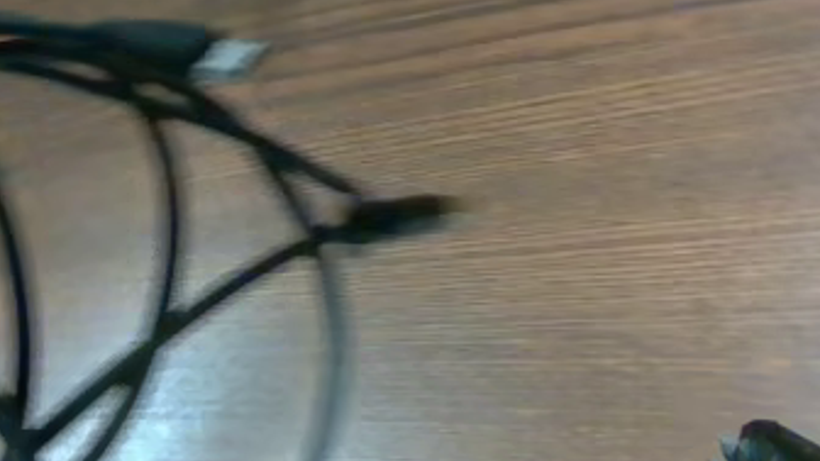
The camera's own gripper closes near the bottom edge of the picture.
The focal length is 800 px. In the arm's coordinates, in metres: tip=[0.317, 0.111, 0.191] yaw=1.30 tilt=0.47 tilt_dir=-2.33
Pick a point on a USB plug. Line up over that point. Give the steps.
USB plug: at (220, 50)
Where the gripper would land: (594, 155)
Gap right in the picture ~ -0.150 m
Gap up in the picture ~ 0.031 m
Picture right, in the arm's axes = (cos(yaw), sin(yaw)) = (cos(1.30), sin(1.30)) = (0.267, 0.964)
Picture up, in the arm's axes = (-sin(yaw), cos(yaw)) = (-0.964, 0.267)
Move = gap right * picture right + gap up * picture up = -0.150 * (0.267, 0.964) + 0.031 * (-0.964, 0.267) = (-0.070, -0.136) m
New position = tip + move = (0.317, 0.111) + (-0.070, -0.136) = (0.247, -0.025) m
Length of the move = sqrt((-0.070)**2 + (-0.136)**2) = 0.153 m
Already lined up (within 0.02 m)? 0.153 >= 0.02, so no
